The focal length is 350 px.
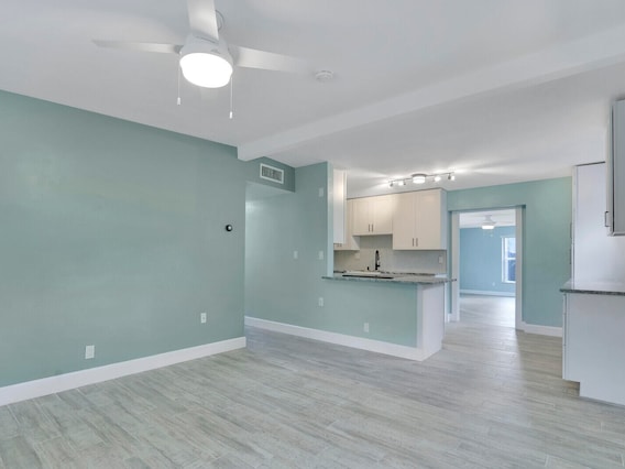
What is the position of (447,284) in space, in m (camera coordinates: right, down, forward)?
(2.64, 0.98, 6.97)

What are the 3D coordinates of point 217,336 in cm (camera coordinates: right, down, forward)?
(-119, 127, 430)

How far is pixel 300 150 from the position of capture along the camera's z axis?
14.9ft

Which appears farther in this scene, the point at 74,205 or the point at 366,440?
the point at 74,205

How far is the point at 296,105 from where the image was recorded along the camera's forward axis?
320cm

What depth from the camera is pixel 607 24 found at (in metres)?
2.12

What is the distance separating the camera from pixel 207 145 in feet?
13.9

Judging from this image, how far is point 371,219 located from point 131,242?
4.72 meters

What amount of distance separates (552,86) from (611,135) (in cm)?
74

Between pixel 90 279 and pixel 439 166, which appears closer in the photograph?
pixel 90 279

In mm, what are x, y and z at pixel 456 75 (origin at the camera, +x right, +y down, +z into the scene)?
(1080, -1200, 2684)

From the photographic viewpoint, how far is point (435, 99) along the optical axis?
9.33ft

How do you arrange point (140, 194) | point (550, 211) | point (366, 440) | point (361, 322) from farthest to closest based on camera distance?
point (550, 211), point (361, 322), point (140, 194), point (366, 440)

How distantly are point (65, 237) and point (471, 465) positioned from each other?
3.61m

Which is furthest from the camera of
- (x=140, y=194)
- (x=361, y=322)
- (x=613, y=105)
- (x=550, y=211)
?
(x=550, y=211)

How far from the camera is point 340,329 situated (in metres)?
4.91

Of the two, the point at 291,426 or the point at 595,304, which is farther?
the point at 595,304

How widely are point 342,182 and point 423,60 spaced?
311 cm

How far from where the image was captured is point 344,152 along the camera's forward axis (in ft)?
15.0

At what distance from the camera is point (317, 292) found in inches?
204

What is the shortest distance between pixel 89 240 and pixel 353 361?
3.09 m

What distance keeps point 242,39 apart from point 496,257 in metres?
12.1

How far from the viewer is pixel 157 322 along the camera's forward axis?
3.73 meters
